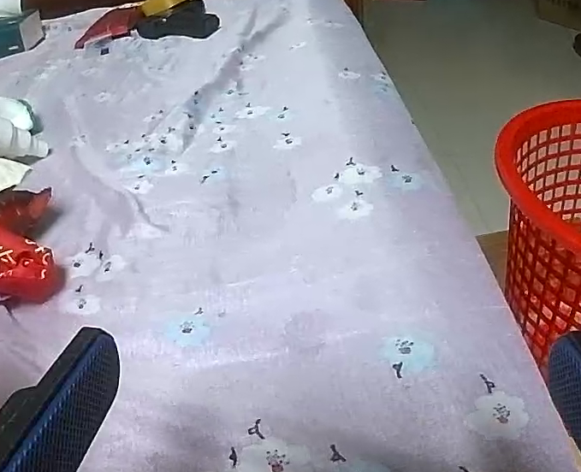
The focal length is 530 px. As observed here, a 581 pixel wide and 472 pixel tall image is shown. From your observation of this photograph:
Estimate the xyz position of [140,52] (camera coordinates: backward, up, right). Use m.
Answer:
(-0.611, 0.225, -0.191)

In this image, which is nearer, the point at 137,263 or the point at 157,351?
the point at 157,351

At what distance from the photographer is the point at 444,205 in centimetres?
29.5

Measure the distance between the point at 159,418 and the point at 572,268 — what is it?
0.205 m

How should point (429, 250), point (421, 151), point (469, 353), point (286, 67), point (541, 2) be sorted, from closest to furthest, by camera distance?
point (469, 353), point (429, 250), point (421, 151), point (286, 67), point (541, 2)

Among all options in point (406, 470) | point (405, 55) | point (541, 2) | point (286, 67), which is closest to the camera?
point (406, 470)

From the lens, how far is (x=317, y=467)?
6.72 inches

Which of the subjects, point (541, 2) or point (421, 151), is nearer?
point (421, 151)

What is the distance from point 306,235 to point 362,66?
0.889ft

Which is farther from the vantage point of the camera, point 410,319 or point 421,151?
point 421,151

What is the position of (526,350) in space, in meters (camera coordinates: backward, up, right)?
(-0.211, -0.052, 0.102)

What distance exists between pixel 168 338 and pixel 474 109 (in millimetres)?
2166

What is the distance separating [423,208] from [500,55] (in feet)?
9.162

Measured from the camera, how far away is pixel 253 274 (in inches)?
10.37

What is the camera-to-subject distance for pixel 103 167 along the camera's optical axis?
1.240 feet

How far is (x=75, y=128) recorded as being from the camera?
440 mm

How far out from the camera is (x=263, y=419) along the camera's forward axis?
19.1cm

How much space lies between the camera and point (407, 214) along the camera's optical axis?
0.287 metres

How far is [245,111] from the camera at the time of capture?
43.5 cm

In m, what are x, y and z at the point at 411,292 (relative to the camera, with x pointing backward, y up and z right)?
(-0.238, -0.027, 0.055)

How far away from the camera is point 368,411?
188 millimetres

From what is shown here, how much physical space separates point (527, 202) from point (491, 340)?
0.078 meters

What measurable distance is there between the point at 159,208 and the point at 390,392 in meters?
0.193
